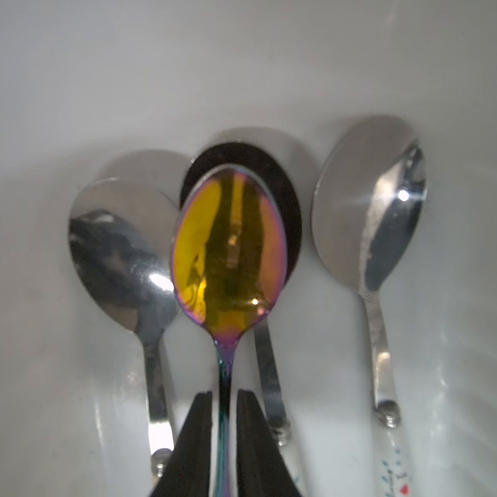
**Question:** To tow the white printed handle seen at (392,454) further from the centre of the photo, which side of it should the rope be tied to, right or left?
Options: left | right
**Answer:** right

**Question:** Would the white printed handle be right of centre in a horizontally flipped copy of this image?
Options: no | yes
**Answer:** no

